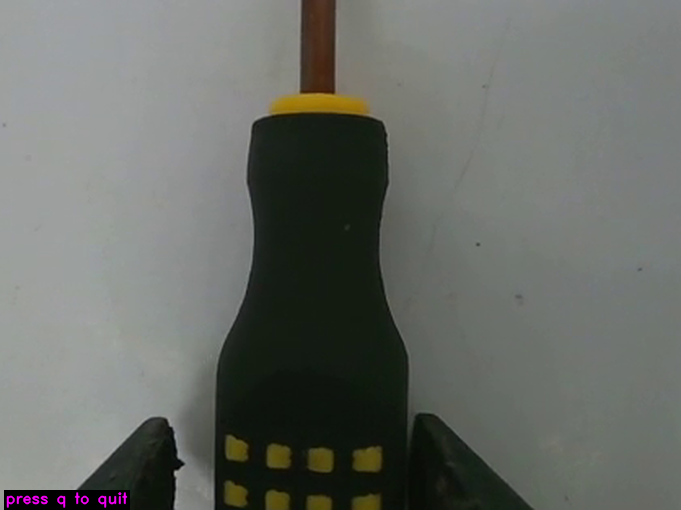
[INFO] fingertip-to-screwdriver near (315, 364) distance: 2.4 cm
